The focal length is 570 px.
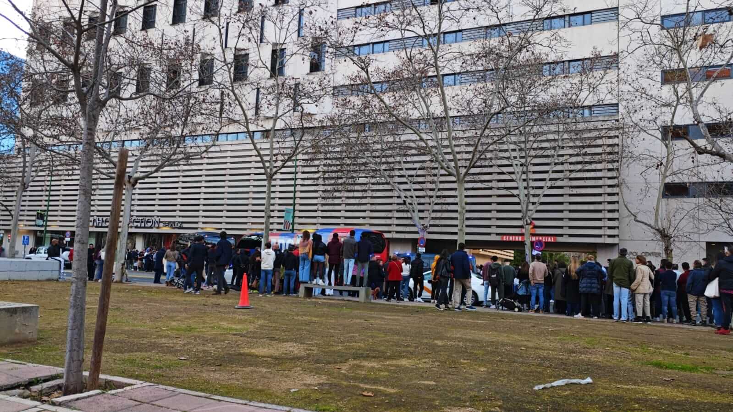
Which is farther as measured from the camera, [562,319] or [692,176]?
[692,176]

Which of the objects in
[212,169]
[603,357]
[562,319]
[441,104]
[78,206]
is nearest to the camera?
[78,206]

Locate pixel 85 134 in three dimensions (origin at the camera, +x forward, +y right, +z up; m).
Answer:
(5.35, -2.64, 0.68)

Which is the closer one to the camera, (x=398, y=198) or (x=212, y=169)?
(x=398, y=198)

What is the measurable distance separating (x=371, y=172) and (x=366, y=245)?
1753 cm

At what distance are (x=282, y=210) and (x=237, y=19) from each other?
2189 centimetres

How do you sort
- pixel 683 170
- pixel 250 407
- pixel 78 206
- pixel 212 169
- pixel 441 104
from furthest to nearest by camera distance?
pixel 212 169, pixel 441 104, pixel 683 170, pixel 78 206, pixel 250 407

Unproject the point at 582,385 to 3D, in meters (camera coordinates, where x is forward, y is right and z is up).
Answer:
(5.55, 2.11, -1.75)

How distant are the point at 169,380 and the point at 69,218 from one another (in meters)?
50.0

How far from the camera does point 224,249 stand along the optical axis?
16.2 metres

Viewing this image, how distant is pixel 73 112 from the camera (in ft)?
58.8

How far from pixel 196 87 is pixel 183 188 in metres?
30.3

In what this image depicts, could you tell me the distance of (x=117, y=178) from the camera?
5.24 metres

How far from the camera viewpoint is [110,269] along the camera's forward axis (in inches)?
196

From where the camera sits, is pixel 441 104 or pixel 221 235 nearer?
pixel 221 235

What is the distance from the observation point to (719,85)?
2839 centimetres

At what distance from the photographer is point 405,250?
36969 mm

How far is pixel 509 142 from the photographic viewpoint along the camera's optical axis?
27.3 meters

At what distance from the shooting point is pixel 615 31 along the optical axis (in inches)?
1227

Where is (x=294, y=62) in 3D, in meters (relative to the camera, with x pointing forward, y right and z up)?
(40.28, -5.06, 10.16)

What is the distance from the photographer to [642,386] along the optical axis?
18.5 ft

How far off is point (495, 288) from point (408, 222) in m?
18.2

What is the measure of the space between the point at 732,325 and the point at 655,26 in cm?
2115
